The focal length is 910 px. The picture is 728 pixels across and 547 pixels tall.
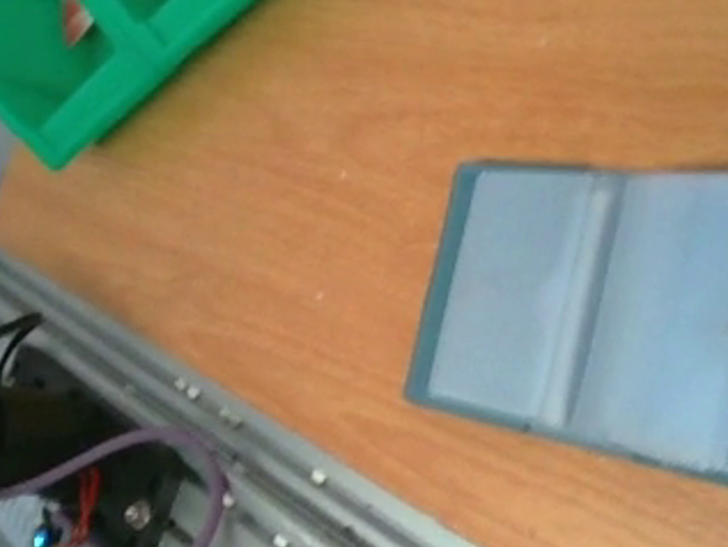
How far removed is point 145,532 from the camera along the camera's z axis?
468 millimetres

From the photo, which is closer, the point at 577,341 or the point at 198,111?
the point at 577,341

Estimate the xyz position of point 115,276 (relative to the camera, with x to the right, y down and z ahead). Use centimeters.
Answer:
(-15.6, 0.2, 56.0)

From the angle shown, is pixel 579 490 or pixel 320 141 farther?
pixel 320 141

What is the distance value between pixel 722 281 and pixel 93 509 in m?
0.356

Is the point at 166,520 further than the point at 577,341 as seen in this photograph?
Yes

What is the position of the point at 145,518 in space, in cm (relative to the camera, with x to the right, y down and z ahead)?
(-11.6, 13.1, 47.0)

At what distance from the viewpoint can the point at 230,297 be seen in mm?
483

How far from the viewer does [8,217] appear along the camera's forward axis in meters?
0.678

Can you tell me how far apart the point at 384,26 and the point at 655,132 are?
160 millimetres

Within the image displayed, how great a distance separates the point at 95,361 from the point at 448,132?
279mm

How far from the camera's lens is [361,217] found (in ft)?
1.416

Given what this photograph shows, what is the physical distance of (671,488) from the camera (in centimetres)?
30.8

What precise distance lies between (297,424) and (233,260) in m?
0.105

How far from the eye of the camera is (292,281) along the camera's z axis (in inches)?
17.81

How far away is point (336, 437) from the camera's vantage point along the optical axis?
16.22 inches

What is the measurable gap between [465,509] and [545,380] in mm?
64

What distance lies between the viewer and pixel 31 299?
0.628 m

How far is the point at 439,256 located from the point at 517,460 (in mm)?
91

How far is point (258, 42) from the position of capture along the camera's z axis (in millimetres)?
513

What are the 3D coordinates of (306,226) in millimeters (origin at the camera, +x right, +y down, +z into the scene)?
(-29, -23, 455)

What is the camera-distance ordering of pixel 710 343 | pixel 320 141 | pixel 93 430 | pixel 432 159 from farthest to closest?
pixel 93 430, pixel 320 141, pixel 432 159, pixel 710 343

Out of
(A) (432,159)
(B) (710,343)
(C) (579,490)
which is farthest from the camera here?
(A) (432,159)
